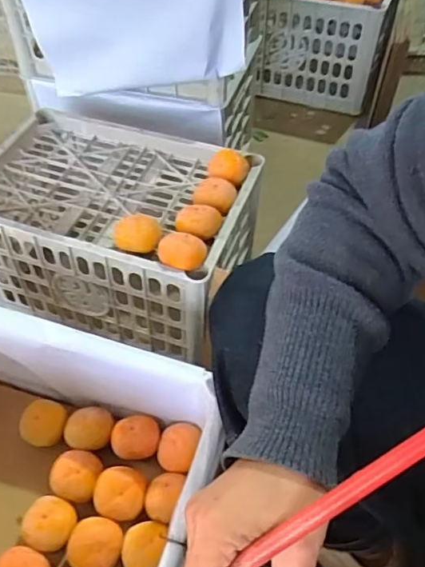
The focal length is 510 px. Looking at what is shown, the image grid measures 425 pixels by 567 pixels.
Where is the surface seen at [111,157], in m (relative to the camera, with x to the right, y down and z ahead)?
(-0.175, -0.218, 0.885)

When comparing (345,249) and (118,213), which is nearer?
(345,249)

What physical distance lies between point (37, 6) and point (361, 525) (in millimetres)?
924

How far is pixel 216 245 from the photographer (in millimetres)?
700

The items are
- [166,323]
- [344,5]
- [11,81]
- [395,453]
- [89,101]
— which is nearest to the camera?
[395,453]

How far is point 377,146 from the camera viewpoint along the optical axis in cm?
34.0

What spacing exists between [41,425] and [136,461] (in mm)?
131

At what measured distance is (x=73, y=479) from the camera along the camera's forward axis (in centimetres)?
60.3

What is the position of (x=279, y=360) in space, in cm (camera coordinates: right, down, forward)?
(4.1, 4.7, 31.8)

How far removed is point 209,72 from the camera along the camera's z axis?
86.5 cm

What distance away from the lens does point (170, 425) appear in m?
0.661

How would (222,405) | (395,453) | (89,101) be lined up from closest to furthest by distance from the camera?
(395,453), (222,405), (89,101)

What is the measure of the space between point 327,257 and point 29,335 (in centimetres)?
40.0

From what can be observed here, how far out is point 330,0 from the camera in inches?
47.72

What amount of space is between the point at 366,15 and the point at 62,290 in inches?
36.82

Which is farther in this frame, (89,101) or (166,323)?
(89,101)

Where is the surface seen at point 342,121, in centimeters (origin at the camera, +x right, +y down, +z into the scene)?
(33.1, -41.3, 134.0)

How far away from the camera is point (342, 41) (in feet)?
4.181

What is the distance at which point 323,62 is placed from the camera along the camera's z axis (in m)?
1.325

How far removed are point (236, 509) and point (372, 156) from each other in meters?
0.233

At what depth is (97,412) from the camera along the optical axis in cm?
66.4

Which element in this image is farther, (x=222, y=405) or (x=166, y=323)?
(x=166, y=323)

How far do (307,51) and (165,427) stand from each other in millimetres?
1051
